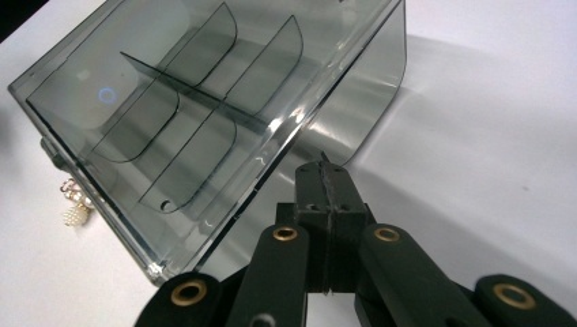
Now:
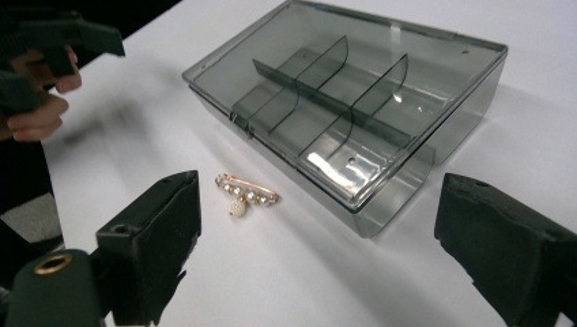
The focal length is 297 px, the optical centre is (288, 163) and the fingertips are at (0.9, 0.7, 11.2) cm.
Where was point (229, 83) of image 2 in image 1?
[91, 92]
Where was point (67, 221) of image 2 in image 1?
out of view
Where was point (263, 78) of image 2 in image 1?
[140, 71]
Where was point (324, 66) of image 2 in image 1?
[212, 44]
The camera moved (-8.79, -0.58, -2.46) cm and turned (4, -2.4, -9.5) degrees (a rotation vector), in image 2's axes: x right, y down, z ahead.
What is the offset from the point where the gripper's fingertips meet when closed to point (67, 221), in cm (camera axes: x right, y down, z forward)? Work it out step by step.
Same point in image 1: out of view, so can't triangulate
Estimated depth ≈ 26.7 cm
Right of the camera ≈ -20.1 cm
Down from the camera ≈ 5.3 cm
Offset = (right, down, depth) - fingertips = (-20.1, 5.3, 26.7) - (0.9, 0.7, 11.2) = (-21.0, 4.6, 15.5) cm
If I closed now, would that point be between the fingertips? no
